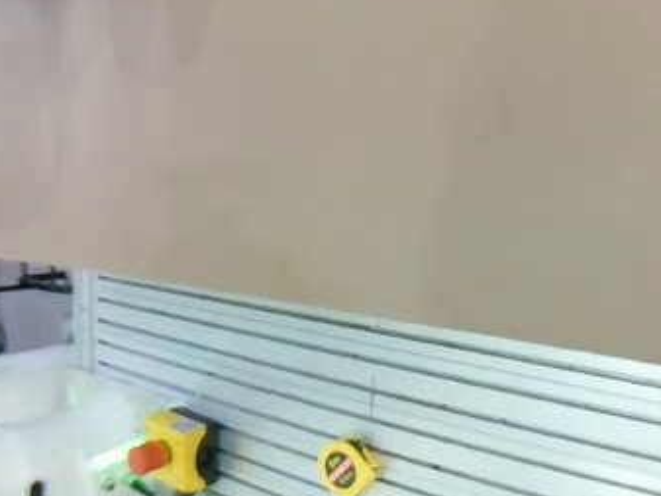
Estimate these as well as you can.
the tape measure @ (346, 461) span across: 0.060 metres
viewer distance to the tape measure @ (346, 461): 0.705 metres
